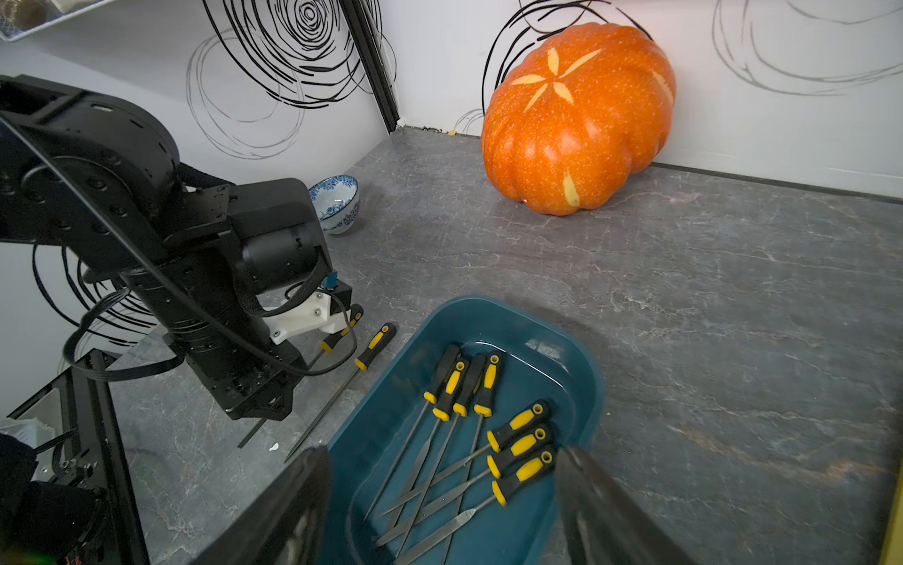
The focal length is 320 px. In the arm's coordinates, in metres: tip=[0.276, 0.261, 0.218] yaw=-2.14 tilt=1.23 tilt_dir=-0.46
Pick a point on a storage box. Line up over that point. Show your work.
Storage box: pixel (577, 376)
Going straight down, the gripper lands at: (519, 543)
Offset right in the picture ~ 0.068 m
Offset up in the picture ~ 0.103 m
Picture right, in the arm's axes = (cos(yaw), sin(yaw)) = (cos(-2.14), sin(-2.14)) = (-0.539, -0.842)
Picture up, in the arm's axes = (-sin(yaw), cos(yaw)) = (0.842, -0.539)
Move = offset right * picture right + offset up * picture up = 0.068 * (-0.539, -0.842) + 0.103 * (0.842, -0.539) = (0.050, -0.113) m
Target = tip + move = (0.276, 0.261) + (0.050, -0.113) = (0.326, 0.148) m
Length of the move = sqrt(0.050**2 + (-0.113)**2) = 0.124 m
Already lined up (within 0.02 m)? 0.124 >= 0.02, so no
